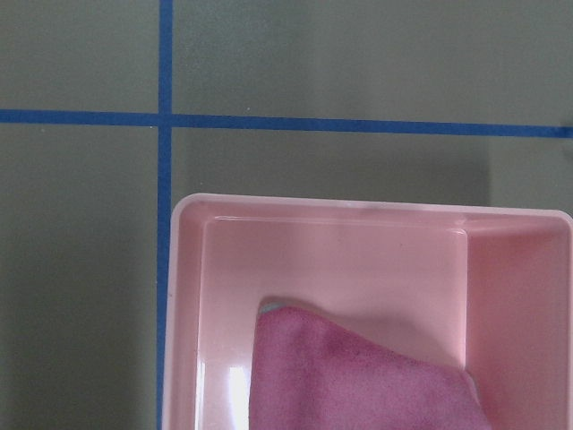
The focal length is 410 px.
Seen from the camera, the cloth near (358, 377) lies at a depth of 29.7 cm.
The z-distance from the camera to the surface at (471, 242) is 35.0 cm.
The picture puts the surface at (234, 229) at a depth of 32.4 cm.
The distance between the lens and the surface at (371, 266) is 34.1 cm.
The straight-line distance between the cloth near (358, 377) and the surface at (471, 242) is 15.0 cm.
Looking through the camera, the surface at (40, 411) is about 30.5 cm away.
The surface at (290, 392) lies at a distance from the surface at (371, 266) of about 11.6 cm.
